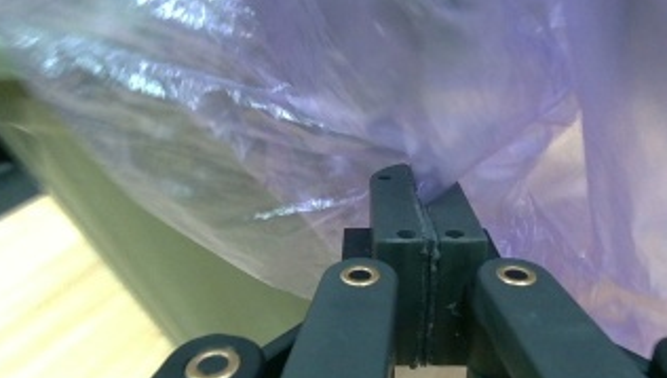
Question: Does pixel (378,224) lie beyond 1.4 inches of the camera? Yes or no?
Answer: yes

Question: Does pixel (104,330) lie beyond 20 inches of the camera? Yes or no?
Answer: no

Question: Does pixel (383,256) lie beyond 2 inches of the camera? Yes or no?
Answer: yes

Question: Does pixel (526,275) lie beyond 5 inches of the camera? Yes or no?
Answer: no

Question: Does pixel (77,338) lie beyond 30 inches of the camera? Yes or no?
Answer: no

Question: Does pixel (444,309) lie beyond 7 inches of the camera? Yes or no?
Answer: no

